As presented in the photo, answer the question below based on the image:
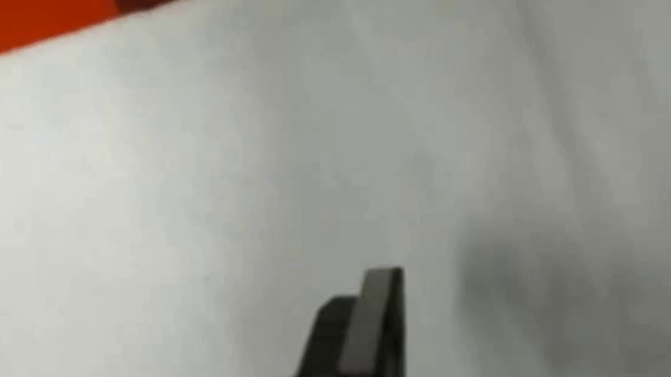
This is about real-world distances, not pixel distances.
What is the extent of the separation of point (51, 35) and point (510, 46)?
0.099 metres

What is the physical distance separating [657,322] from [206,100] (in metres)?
0.112

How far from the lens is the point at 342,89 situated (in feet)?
0.635

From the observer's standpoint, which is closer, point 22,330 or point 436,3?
point 436,3

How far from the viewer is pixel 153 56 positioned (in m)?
0.199

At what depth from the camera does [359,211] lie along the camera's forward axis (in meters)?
0.198

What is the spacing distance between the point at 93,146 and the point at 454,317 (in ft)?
0.291

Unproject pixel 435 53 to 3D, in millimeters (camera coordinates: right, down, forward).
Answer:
(21, -29, 188)

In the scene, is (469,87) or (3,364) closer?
(469,87)

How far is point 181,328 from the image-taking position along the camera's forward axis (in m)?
0.212

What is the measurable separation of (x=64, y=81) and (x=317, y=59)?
56 millimetres

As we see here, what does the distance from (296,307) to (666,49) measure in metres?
0.100

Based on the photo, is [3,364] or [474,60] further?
[3,364]

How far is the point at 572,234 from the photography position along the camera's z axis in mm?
191

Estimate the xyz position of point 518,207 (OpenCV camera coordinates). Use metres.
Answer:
(0.040, 0.004, 0.192)

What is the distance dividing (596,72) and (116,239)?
0.114 m

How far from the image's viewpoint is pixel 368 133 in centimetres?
19.4

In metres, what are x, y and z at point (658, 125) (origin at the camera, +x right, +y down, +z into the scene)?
(0.069, -0.014, 0.183)

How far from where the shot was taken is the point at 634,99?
0.183 metres

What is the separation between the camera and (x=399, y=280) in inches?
6.07

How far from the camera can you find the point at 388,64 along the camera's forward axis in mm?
191
